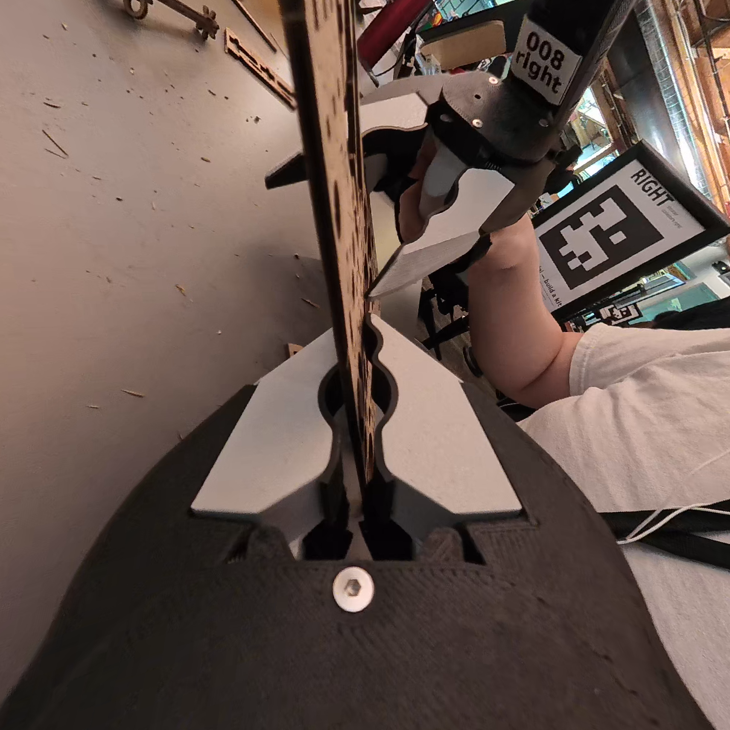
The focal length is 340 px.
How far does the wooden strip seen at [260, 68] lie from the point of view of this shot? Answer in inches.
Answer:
about 10.7 in
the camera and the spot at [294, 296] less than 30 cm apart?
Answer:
yes
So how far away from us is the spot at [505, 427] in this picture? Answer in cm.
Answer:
about 8.3 cm
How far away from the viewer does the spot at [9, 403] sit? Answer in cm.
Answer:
about 9.1 cm
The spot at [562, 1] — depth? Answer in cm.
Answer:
about 14.9 cm
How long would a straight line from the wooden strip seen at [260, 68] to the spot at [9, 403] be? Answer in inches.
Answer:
about 12.3 in
